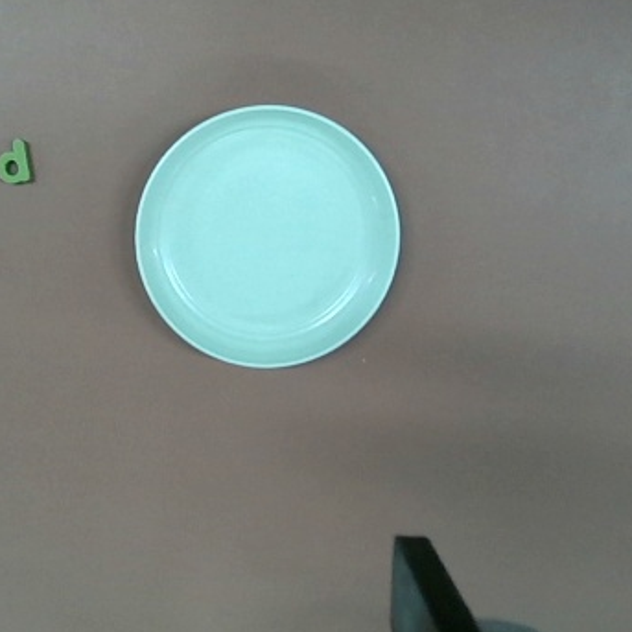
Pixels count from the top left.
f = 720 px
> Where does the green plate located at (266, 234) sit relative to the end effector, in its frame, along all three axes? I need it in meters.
right 0.037 m, then up 0.058 m, then forward 0.402 m
